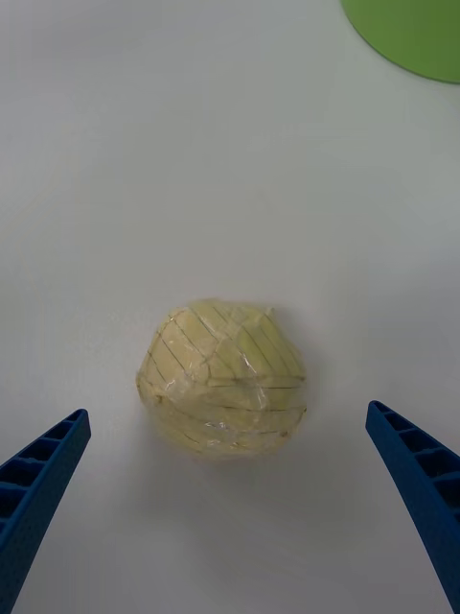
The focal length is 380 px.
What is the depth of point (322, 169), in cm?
20.9
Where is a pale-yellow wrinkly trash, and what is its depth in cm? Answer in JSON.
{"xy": [211, 378], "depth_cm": 12.5}
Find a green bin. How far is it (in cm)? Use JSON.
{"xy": [430, 39], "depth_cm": 19.7}
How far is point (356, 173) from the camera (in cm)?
20.8
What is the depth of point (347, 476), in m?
0.180
